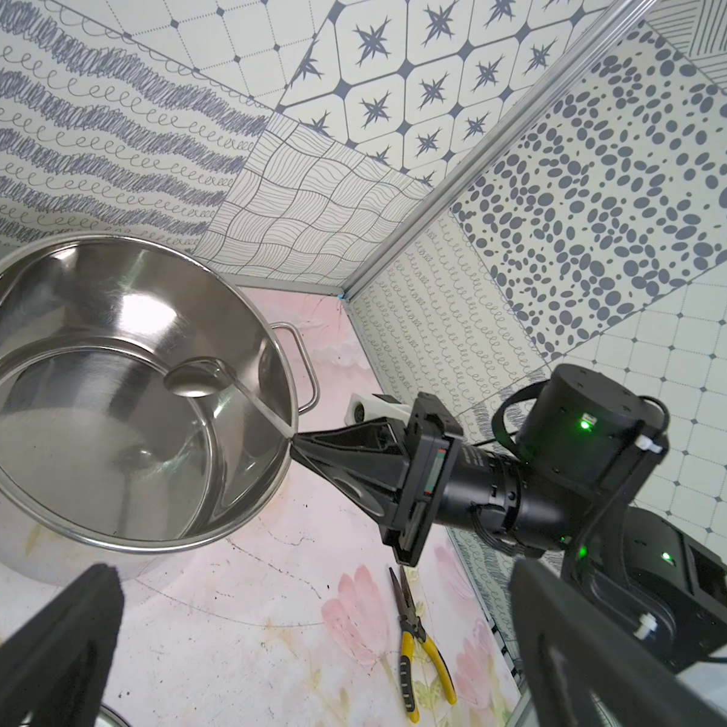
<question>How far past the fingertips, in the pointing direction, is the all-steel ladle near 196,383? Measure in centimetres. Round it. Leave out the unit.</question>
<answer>30</answer>
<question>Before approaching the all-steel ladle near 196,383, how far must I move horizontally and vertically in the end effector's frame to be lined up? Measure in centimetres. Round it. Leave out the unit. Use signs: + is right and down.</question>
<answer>-12, 13</answer>
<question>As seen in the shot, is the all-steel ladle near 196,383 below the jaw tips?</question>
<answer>no</answer>
